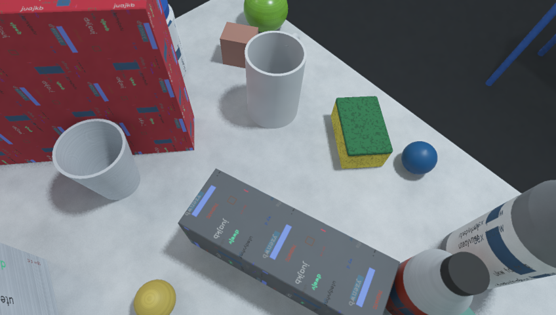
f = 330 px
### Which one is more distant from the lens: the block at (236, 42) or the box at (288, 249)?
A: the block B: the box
A

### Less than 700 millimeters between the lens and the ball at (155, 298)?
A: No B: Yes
B

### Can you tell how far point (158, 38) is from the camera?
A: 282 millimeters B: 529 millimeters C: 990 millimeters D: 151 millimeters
A

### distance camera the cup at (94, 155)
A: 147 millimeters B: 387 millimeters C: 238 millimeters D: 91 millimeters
B

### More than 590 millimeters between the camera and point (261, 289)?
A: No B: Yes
A

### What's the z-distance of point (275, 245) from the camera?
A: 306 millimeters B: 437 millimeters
A

